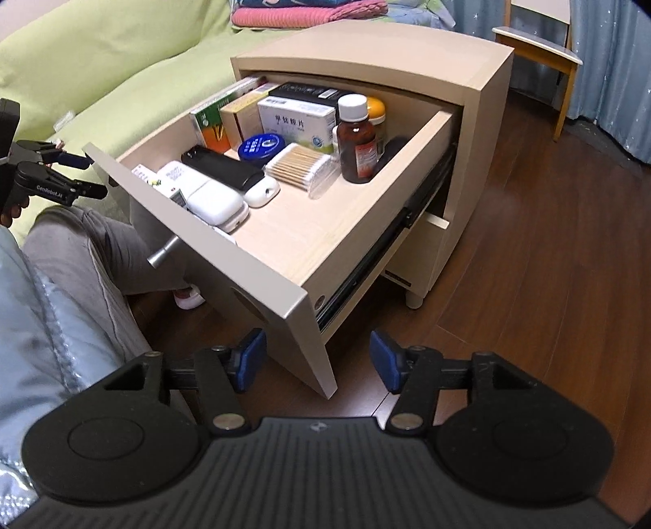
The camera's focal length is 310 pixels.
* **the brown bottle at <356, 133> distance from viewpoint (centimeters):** 28.4
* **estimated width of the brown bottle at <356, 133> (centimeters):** 3.9
